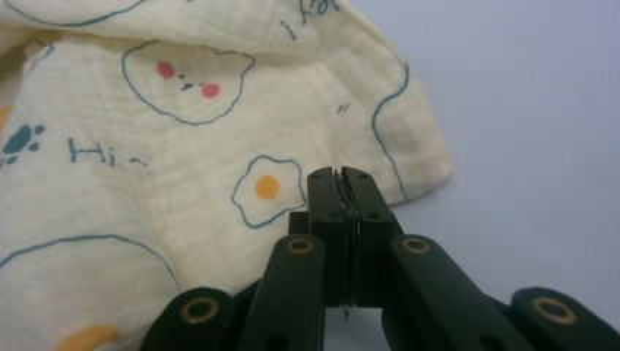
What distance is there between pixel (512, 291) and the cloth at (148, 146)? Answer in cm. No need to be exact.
around 14 cm
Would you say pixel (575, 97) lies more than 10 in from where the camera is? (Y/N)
N
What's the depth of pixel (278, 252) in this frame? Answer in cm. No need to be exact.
around 7 cm
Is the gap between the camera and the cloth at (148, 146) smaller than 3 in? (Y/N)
N
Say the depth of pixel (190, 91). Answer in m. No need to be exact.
around 0.14 m
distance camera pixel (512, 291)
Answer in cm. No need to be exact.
around 10 cm
